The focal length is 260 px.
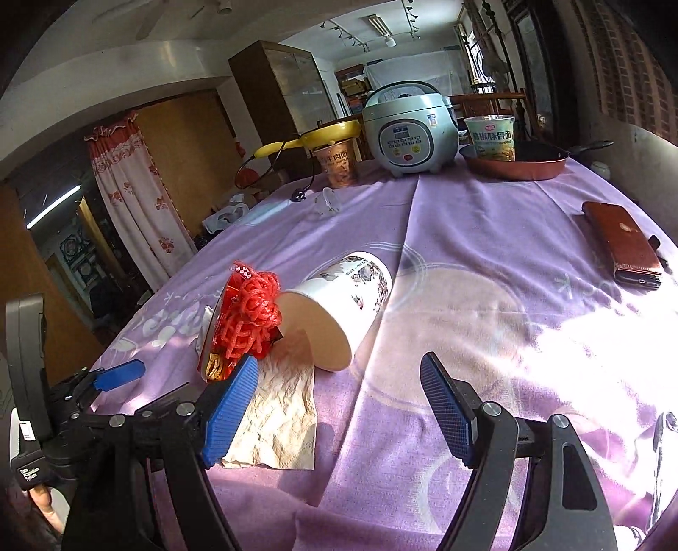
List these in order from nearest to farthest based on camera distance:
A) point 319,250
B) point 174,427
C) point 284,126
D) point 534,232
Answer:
point 174,427, point 534,232, point 319,250, point 284,126

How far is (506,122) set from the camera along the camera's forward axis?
0.336 metres

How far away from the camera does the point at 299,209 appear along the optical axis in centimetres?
58.0

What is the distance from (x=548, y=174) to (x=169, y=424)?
1.853ft

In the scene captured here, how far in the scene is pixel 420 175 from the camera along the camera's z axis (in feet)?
1.681

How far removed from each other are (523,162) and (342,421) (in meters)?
0.470

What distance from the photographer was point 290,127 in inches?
81.19

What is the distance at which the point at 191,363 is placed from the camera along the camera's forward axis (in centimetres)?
25.5

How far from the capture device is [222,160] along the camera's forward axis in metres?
2.113

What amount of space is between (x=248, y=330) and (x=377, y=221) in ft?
0.902

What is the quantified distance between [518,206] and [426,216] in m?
0.142

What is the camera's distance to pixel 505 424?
0.202 ft

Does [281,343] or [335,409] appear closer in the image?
[335,409]

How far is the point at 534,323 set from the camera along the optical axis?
0.519ft

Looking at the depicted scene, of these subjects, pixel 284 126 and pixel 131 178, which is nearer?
pixel 131 178

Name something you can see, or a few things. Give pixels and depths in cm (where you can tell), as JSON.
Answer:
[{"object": "tipped paper cup", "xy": [339, 305], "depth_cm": 16.4}, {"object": "stained napkin", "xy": [280, 420], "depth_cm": 16.8}, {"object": "whole brown wallet", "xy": [623, 246]}]

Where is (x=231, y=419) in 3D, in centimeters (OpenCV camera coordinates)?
(-4.0, 4.8, 8.1)

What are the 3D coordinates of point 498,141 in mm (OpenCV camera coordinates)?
(296, -275, 363)
